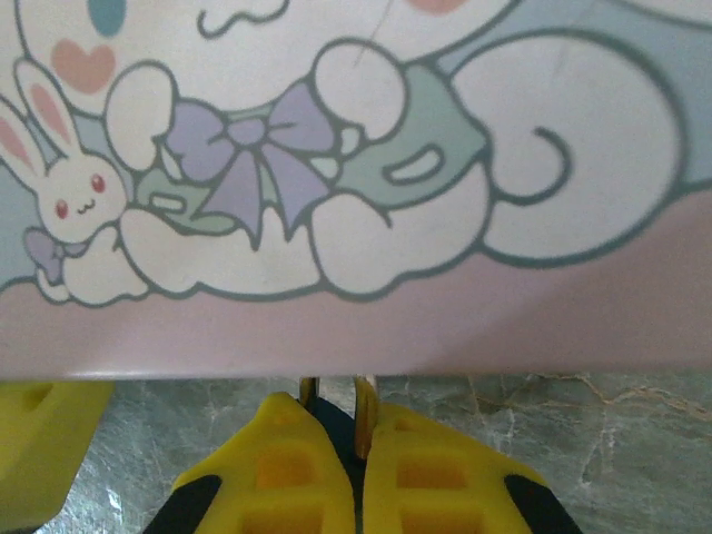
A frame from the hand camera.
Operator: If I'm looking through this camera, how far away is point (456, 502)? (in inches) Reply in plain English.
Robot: Estimated at 2.3 inches.
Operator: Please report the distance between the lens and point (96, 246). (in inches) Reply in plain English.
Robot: Somewhere near 2.2 inches.
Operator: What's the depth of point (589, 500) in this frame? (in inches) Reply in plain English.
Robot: Its depth is about 4.4 inches.
